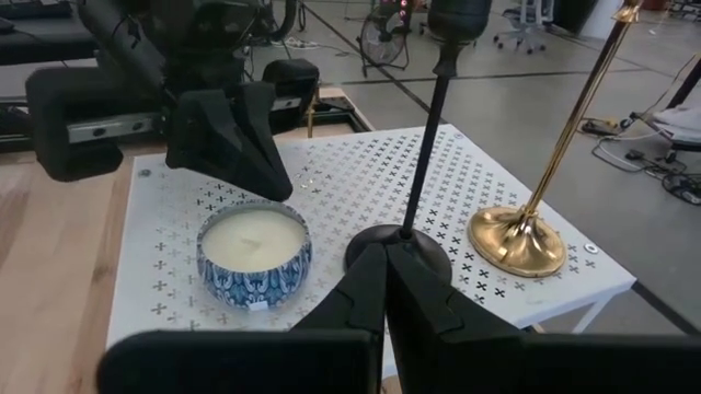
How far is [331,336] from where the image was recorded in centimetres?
3.6

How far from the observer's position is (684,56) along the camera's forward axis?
4.34m

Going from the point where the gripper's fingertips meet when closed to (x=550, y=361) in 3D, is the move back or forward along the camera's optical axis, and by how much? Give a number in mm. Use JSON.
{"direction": "back", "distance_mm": 74}

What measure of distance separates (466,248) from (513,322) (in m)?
0.06

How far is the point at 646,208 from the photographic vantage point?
6.679ft

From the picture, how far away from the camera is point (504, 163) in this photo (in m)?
2.23

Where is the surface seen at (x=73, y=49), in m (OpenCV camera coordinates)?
(-0.617, -0.333, 0.792)

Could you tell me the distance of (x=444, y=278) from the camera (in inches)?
8.43

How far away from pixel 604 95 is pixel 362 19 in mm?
2694

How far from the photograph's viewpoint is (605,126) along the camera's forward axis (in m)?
2.73

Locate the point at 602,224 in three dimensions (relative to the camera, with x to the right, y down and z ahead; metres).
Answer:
(1.341, 0.139, 1.882)

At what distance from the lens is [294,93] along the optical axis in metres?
0.28

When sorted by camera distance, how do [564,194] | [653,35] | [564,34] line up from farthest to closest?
1. [653,35]
2. [564,34]
3. [564,194]

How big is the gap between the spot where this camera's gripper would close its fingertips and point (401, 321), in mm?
32

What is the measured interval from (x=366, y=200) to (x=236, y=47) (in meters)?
0.14

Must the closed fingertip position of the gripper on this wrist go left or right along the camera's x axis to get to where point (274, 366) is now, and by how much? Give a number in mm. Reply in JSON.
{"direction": "left", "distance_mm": 18}

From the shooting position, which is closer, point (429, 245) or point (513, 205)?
point (429, 245)

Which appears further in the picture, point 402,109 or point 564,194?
point 402,109

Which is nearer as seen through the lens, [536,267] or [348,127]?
[536,267]

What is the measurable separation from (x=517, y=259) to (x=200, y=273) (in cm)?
19.3

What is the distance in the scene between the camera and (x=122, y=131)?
0.19m

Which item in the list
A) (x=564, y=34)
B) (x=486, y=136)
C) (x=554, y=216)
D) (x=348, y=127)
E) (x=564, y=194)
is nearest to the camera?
(x=554, y=216)

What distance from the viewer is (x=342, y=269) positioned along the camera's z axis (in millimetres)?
224

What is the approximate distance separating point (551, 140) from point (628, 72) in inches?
86.76

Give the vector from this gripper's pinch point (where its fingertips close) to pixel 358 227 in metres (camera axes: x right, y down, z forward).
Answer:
(-0.004, 0.002, 0.147)

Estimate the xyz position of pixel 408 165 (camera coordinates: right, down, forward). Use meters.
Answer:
(0.052, -0.030, 0.324)

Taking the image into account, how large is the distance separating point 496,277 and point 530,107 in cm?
316.3
